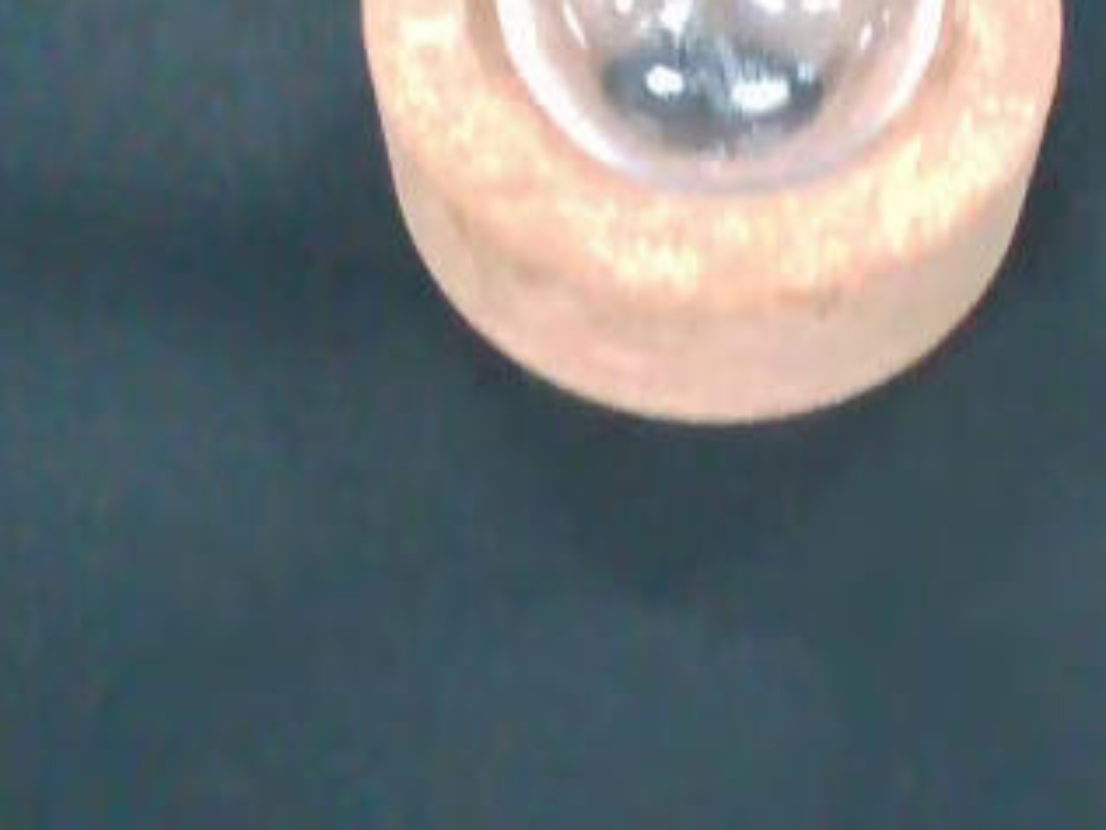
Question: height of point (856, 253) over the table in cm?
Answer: 2.9

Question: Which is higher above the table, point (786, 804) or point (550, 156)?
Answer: point (550, 156)

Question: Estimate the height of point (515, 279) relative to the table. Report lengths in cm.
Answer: 2.1

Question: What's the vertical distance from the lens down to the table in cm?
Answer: 22.7

